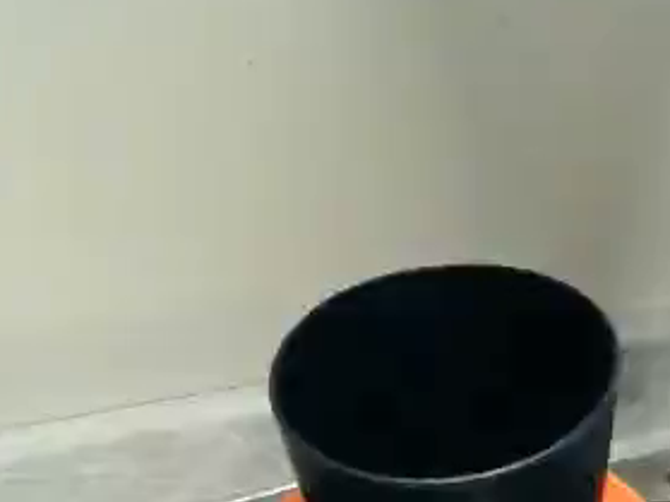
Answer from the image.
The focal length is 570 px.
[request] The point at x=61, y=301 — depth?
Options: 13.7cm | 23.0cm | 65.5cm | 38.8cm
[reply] 38.8cm
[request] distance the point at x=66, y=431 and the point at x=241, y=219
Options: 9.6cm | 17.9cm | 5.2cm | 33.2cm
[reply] 17.9cm
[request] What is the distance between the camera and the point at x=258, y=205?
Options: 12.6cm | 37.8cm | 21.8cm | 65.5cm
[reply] 37.8cm
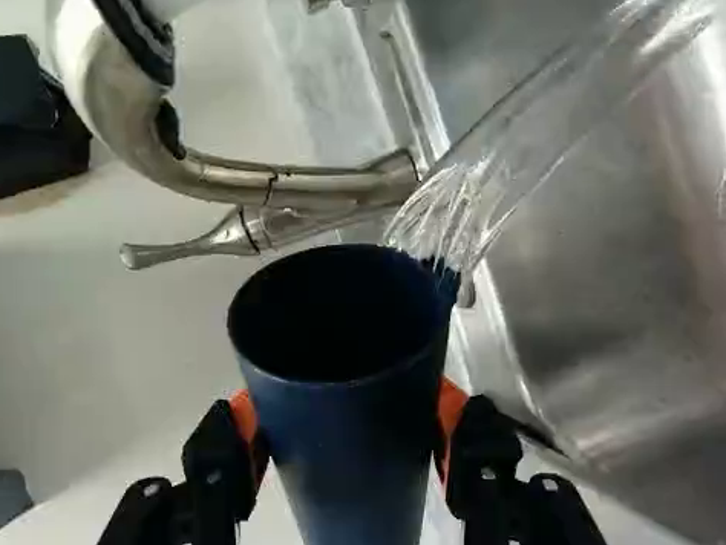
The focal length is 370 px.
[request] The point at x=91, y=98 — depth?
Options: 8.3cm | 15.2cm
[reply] 15.2cm
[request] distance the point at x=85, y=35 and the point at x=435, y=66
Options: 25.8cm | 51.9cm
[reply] 25.8cm
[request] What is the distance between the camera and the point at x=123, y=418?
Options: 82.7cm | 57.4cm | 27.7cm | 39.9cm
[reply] 39.9cm
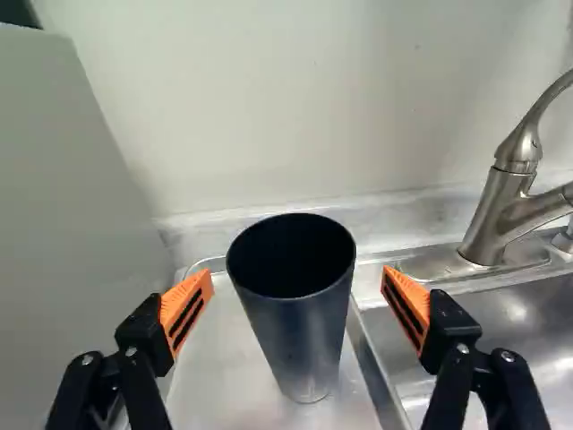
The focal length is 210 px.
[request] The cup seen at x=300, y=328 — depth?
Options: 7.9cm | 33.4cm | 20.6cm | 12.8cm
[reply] 12.8cm
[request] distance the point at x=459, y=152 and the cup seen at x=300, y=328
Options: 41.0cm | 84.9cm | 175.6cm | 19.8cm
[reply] 41.0cm
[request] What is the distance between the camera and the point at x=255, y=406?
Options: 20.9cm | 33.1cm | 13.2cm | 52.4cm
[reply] 20.9cm
